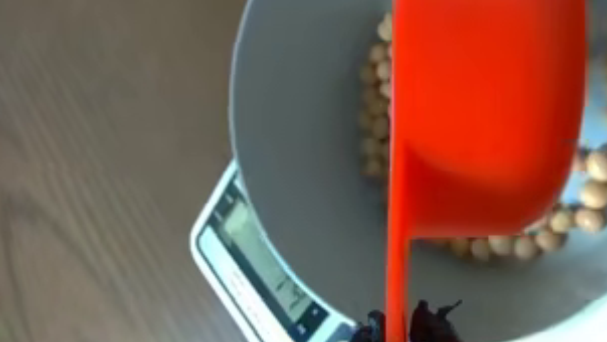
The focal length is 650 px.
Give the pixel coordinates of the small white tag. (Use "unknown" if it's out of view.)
unknown
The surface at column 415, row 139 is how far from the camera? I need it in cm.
9.3
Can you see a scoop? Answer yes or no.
Yes
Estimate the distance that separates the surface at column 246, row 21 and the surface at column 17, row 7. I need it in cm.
27.3
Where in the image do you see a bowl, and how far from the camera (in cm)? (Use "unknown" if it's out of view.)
column 286, row 39, 18.4 cm
